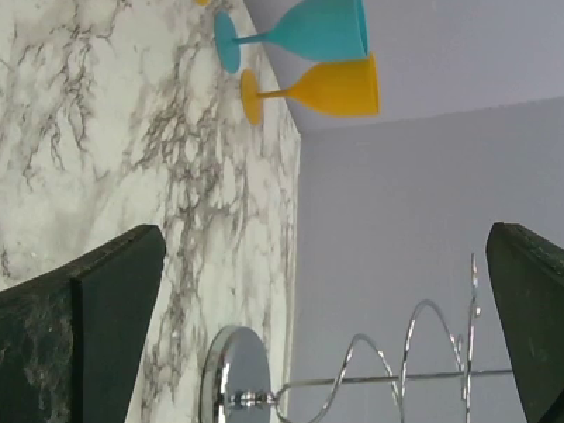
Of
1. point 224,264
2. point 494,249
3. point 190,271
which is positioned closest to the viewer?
point 494,249

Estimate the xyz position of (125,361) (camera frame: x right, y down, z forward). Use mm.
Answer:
(-34, 33, 130)

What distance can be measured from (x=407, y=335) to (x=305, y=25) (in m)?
0.446

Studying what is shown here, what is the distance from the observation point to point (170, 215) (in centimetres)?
50.3

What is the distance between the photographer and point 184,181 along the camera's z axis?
20.92 inches

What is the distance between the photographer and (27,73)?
344mm

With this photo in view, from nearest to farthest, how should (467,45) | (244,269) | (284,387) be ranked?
(244,269)
(284,387)
(467,45)

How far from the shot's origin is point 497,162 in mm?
879

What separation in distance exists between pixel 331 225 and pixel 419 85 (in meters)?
0.279

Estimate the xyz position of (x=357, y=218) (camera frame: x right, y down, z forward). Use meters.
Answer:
(0.125, 0.011, 0.905)

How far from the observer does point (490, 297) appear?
2.527 ft

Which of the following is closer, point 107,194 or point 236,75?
point 107,194

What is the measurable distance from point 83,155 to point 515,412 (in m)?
0.597

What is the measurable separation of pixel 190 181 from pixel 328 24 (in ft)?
0.749

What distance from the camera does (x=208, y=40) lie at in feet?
2.010

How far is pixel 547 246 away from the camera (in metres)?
0.116

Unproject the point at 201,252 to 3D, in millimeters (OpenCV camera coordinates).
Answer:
(-76, 39, 557)

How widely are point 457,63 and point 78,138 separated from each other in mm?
656

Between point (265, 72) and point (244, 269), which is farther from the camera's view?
point (265, 72)

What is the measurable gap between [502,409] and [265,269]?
0.352m

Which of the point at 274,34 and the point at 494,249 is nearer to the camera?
the point at 494,249

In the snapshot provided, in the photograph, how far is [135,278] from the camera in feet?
0.445

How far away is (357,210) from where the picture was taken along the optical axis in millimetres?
913
